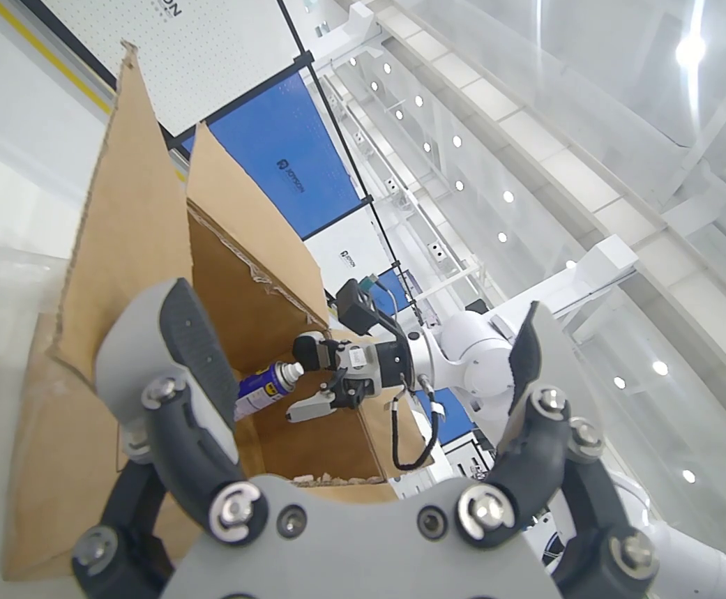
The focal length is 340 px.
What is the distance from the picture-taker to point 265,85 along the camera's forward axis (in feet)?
6.791

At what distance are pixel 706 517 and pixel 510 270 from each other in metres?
6.126

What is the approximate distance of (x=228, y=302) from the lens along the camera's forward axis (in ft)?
1.315

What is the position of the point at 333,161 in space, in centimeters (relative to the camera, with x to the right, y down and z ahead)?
(-24.7, -114.9, 271.9)

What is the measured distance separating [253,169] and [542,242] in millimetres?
6304

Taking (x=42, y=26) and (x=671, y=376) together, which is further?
(x=671, y=376)

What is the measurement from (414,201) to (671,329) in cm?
547.2

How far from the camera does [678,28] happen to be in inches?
137.61

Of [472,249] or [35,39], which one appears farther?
[472,249]

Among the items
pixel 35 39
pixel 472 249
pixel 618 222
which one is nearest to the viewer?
pixel 35 39

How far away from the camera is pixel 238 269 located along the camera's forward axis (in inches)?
14.39

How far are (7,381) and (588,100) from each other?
24.114 ft

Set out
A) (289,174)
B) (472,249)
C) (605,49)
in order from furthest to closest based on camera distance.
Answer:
(472,249) → (605,49) → (289,174)

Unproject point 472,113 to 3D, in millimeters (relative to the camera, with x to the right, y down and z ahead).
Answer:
(2354, -4013, 6960)

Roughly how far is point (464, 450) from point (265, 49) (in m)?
3.378

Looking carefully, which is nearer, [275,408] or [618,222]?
[275,408]

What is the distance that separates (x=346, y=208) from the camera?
322.7 centimetres

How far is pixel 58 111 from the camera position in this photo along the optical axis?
1.369 m

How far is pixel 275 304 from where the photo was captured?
429mm

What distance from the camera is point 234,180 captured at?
1.254 feet

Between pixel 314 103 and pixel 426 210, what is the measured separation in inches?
235.41

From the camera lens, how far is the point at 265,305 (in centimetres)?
42.6

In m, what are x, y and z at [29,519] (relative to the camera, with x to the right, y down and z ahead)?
(-0.216, 0.143, 0.200)
